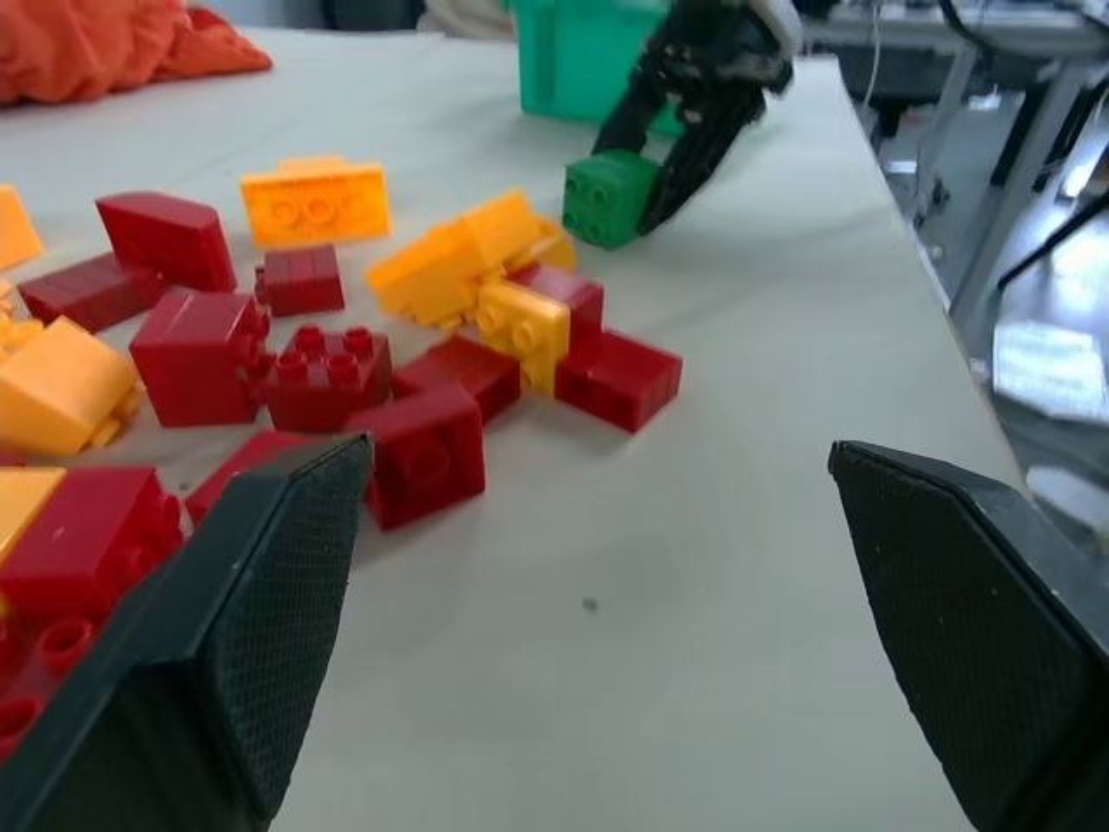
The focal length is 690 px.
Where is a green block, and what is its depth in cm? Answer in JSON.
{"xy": [610, 182], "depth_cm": 30.7}
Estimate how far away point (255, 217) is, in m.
0.31
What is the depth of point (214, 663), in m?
0.06
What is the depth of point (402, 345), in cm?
25.4
